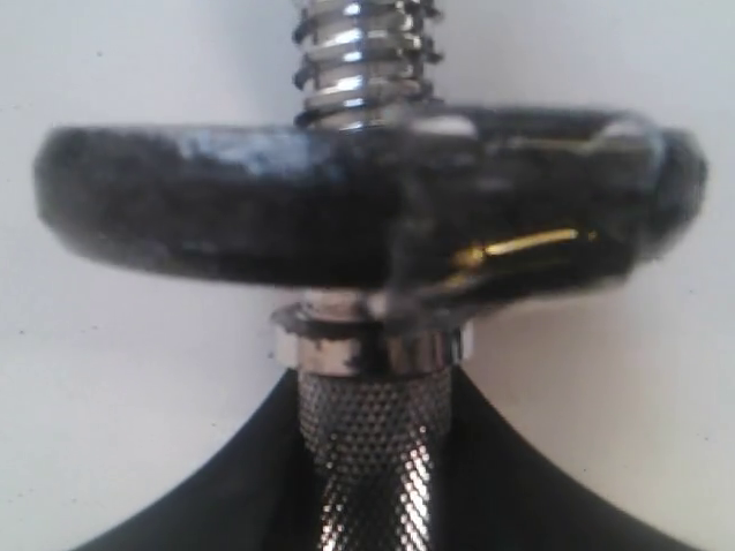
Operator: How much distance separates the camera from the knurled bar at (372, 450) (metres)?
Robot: about 0.085 metres
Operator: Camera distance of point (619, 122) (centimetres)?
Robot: about 14.6 centimetres
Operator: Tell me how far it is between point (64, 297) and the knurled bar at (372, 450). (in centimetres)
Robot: about 9.8 centimetres
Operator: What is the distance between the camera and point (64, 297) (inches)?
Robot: about 5.6 inches
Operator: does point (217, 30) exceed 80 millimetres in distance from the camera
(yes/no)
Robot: yes
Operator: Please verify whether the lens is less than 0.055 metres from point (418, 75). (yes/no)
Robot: no
